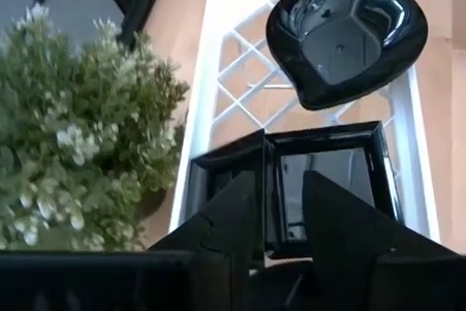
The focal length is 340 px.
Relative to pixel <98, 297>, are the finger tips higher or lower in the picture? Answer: higher
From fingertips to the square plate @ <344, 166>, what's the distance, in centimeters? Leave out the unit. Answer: 7.1
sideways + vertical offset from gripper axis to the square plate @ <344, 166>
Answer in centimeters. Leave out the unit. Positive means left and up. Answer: (-3.8, -2.1)
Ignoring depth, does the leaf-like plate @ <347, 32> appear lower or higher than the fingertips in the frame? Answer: higher
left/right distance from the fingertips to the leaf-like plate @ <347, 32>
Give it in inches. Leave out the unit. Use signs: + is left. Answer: -1.8
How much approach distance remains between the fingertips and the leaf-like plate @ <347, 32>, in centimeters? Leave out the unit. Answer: 10.0
